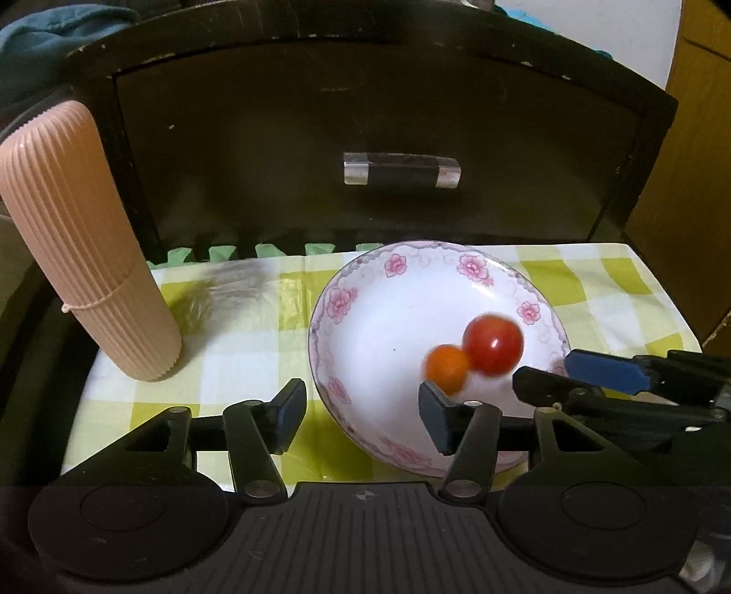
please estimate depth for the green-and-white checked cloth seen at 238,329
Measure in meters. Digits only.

0.249

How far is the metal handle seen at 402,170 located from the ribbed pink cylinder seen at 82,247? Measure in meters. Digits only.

0.217

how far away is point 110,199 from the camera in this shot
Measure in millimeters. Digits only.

129

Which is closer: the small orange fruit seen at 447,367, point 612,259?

small orange fruit seen at 447,367

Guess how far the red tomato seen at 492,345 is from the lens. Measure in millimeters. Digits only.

210

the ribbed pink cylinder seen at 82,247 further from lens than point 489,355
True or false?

False

